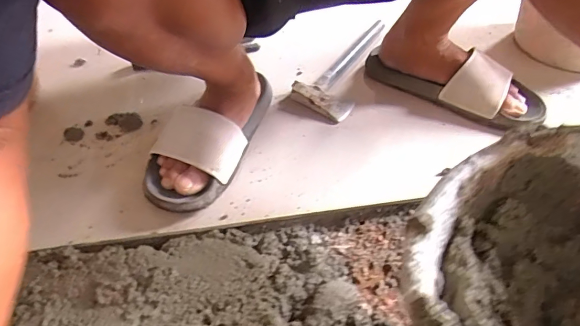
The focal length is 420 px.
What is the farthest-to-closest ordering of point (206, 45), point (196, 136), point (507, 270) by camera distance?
point (196, 136)
point (206, 45)
point (507, 270)

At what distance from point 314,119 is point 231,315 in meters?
0.309

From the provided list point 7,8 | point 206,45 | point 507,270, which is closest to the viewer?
point 7,8

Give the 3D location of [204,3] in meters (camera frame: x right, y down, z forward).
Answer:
(-0.068, -0.126, 0.333)

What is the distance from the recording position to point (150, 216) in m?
0.500

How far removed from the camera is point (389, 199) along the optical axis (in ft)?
1.706

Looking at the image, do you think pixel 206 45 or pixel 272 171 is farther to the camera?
pixel 272 171

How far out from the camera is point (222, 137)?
523 mm

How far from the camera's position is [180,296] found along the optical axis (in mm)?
432

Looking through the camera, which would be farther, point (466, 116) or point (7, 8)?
point (466, 116)

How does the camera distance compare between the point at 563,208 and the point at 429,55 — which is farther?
the point at 429,55

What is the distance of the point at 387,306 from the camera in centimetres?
45.8

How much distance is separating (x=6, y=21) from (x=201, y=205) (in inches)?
12.16

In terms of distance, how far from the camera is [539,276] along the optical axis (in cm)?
35.5

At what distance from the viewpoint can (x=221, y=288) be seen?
43.9 cm

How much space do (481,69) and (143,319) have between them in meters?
0.528

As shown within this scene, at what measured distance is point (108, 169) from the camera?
0.556 meters

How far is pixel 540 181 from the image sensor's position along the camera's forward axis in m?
0.361

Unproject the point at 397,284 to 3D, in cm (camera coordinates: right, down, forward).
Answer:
(12.1, 13.8, 47.4)

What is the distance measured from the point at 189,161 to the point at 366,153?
0.763ft

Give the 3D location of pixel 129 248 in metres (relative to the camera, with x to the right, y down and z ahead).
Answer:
(-0.183, 0.097, 0.477)

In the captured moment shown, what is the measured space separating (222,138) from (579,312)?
0.396 meters

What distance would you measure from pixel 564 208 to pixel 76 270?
0.487 m
